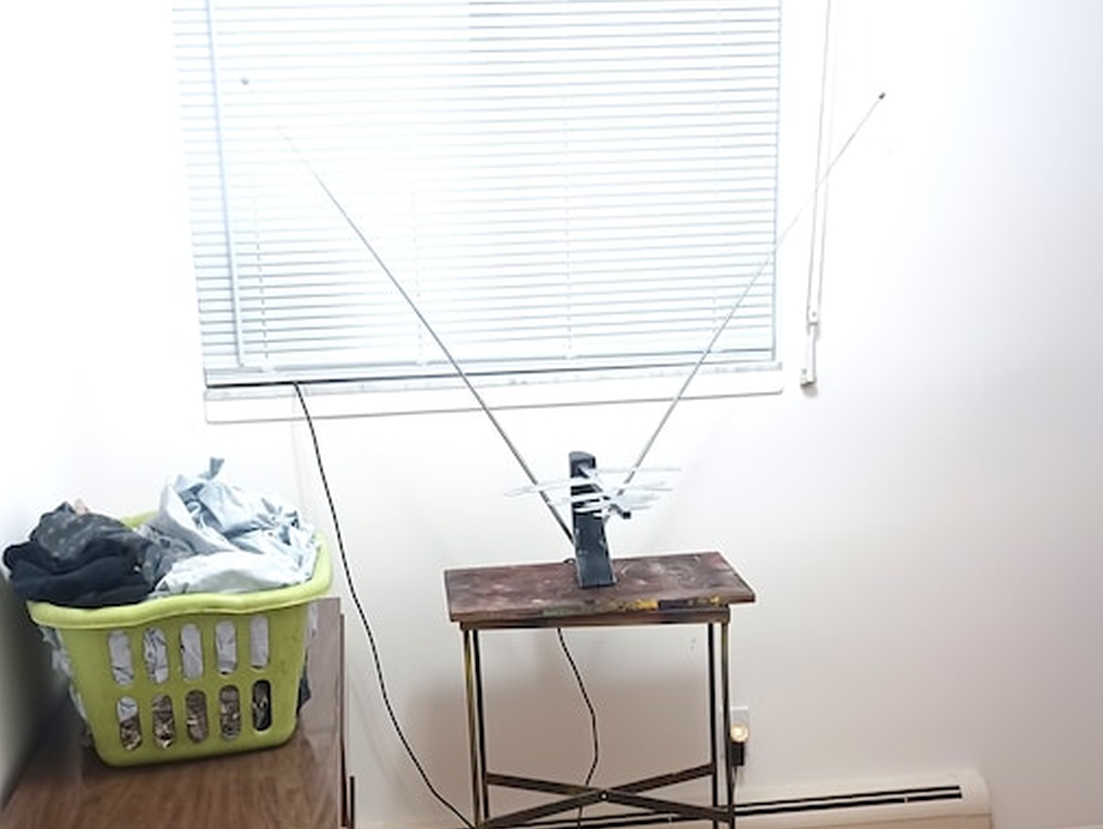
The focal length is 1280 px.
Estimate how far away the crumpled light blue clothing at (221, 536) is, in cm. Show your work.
Endpoints: (145, 527), (312, 527)
Actual size ~ 24.5 cm
Size in the image = 312 - 145 = 167 px
Depth = focal length * actual size / size in the image = 1280 * 24.5 / 167 = 187.8 cm
